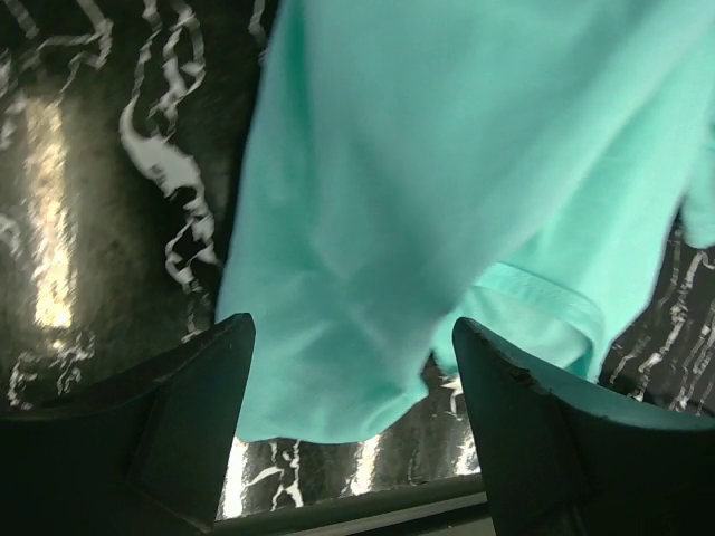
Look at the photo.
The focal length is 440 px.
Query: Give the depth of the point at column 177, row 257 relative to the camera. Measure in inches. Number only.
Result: 6.7
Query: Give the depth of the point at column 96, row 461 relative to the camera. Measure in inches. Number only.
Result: 2.5
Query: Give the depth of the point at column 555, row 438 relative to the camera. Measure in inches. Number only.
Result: 3.0
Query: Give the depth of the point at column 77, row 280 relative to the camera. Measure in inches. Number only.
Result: 6.2
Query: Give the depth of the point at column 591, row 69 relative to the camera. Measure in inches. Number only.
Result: 5.7
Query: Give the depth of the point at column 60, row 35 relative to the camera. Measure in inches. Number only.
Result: 5.3
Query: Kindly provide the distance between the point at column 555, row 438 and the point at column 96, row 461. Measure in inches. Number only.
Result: 2.9
